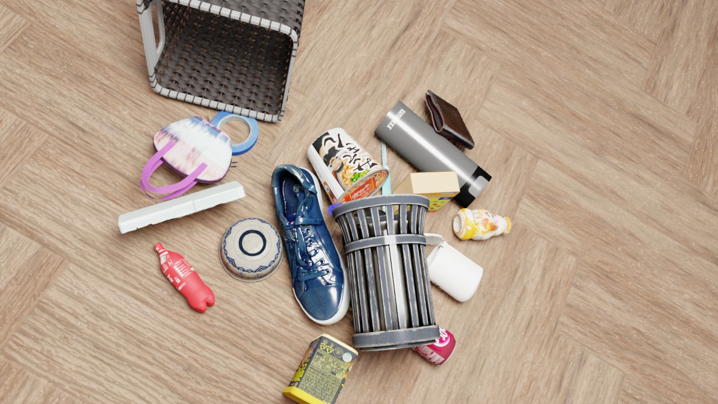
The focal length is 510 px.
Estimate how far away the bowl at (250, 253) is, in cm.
90.3
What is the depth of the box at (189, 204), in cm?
86.0
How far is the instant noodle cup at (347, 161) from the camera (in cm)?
96.4
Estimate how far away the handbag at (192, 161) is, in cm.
88.7
